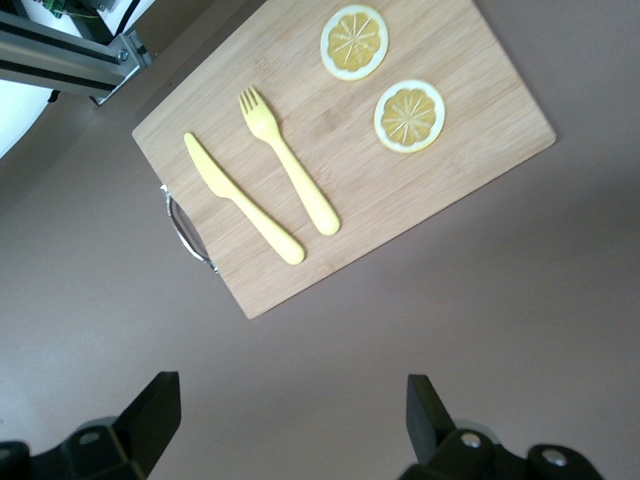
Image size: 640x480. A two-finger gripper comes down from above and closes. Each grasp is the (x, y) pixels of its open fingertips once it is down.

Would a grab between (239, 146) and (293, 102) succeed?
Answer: Yes

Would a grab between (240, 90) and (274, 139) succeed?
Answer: No

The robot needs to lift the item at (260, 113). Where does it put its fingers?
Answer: [[244, 135], [282, 106]]

